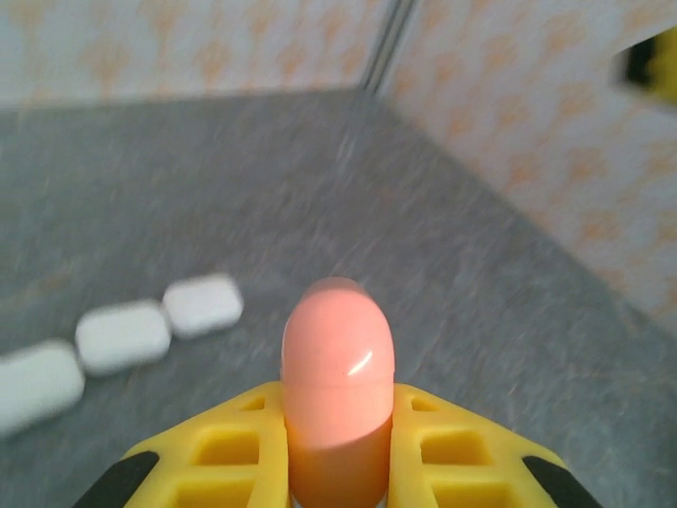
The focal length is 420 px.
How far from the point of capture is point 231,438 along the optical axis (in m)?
0.071

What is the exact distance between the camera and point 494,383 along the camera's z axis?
392 millimetres

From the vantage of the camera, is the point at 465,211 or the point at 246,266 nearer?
the point at 246,266

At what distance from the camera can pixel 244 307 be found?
14.27 inches

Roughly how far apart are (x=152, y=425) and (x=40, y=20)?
0.436 meters

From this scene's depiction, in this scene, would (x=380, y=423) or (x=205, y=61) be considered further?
(x=205, y=61)

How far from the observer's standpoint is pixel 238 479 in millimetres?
58

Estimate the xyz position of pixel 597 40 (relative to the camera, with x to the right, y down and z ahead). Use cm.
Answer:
(35.4, -28.8, 55.4)

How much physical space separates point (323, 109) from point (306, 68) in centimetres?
9.9

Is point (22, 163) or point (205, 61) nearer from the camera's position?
point (22, 163)

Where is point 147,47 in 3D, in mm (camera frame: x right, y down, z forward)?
(-234, -262, 519)

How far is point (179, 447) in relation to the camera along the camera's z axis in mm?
64

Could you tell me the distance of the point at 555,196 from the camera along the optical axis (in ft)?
2.130

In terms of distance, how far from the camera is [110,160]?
0.434 m

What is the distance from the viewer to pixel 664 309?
58.6 centimetres

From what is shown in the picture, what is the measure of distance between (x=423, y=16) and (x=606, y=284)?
20.82 inches

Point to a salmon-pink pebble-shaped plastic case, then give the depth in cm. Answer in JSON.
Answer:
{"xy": [336, 339], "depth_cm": 7.3}

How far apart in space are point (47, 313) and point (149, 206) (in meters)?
0.141
